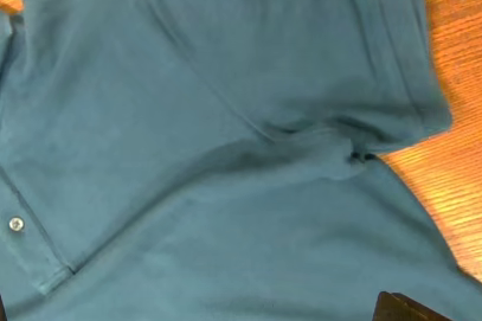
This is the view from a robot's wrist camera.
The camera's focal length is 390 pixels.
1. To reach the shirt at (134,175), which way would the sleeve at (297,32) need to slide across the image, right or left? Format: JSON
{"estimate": "left"}
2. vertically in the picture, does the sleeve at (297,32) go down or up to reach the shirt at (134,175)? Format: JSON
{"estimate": "down"}
